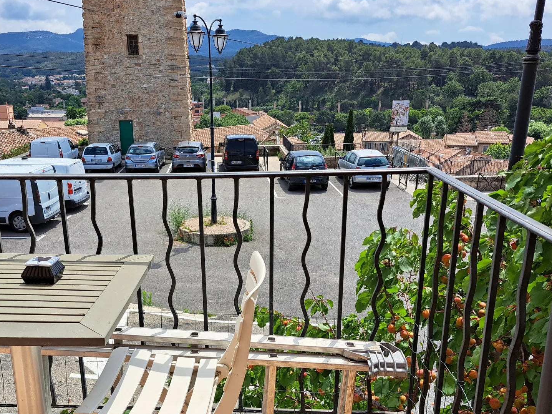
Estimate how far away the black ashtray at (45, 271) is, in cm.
180.6
